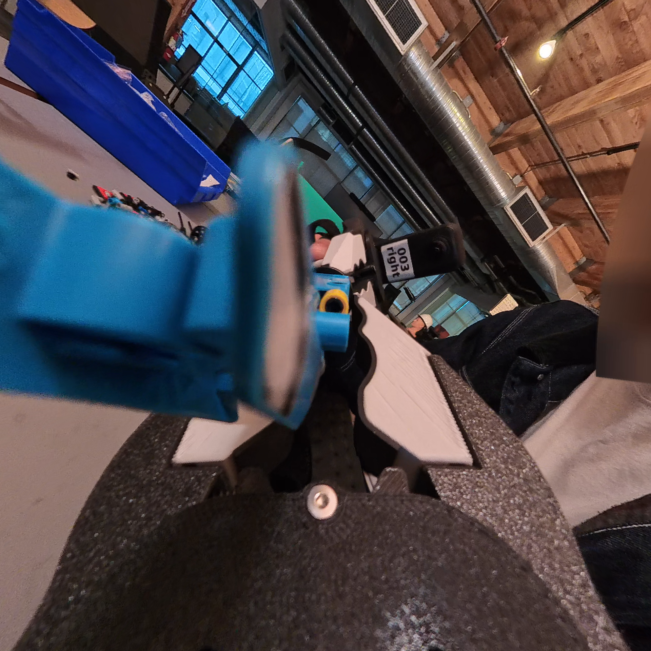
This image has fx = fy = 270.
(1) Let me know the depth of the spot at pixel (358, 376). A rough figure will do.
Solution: roughly 0.4 metres
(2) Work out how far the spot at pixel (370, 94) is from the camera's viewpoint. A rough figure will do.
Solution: roughly 4.3 metres
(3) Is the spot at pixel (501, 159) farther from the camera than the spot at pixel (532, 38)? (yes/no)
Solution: yes
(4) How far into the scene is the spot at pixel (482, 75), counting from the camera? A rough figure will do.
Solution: roughly 3.2 metres
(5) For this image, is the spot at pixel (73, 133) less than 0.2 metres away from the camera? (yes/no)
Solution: no
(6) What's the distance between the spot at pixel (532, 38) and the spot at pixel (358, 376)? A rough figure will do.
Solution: roughly 4.0 metres
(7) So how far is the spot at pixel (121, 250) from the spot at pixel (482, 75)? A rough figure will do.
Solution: roughly 4.7 metres
